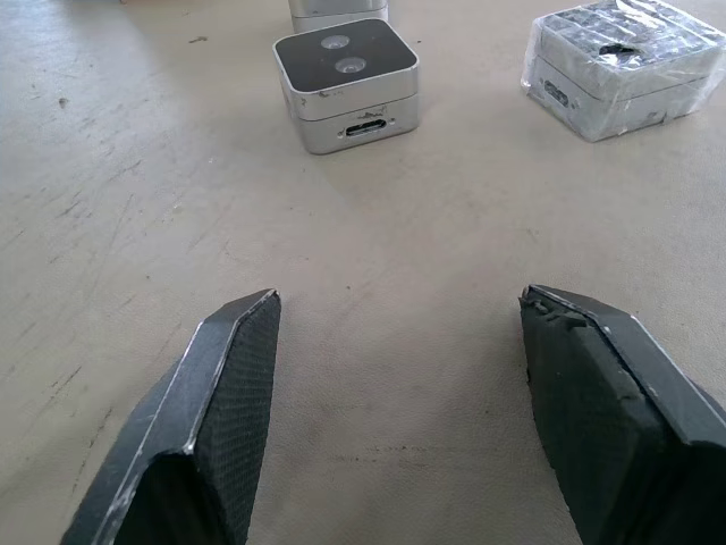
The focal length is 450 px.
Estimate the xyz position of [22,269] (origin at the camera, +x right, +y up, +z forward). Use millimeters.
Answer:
(-97, -1, 128)

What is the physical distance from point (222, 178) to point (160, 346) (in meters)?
0.063

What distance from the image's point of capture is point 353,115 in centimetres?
14.3

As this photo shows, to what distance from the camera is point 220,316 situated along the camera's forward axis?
0.084m

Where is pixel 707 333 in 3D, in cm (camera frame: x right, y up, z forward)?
(7.8, -1.5, 9.9)

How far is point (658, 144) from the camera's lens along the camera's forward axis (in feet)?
0.470

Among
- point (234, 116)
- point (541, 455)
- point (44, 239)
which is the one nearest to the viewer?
point (541, 455)

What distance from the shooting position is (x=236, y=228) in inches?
5.23

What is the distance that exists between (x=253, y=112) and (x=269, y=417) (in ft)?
0.405

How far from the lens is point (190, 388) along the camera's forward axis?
6.4 centimetres

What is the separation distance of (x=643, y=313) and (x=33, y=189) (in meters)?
0.189

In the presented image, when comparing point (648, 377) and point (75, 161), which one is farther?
point (75, 161)

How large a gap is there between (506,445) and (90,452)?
0.086 meters

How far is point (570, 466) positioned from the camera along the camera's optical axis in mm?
73

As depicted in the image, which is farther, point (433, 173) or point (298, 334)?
point (433, 173)

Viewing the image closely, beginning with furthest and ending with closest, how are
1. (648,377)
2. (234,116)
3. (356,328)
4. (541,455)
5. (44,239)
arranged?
(234,116)
(44,239)
(356,328)
(541,455)
(648,377)

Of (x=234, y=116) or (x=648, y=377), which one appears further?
(x=234, y=116)

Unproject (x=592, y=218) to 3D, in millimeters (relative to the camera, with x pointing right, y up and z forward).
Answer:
(65, 14, 124)

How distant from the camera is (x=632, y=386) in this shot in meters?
0.062

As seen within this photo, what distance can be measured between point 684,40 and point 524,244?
84mm

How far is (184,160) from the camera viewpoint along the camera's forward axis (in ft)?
0.515

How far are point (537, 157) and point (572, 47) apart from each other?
0.112ft

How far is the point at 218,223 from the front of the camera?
5.31 inches
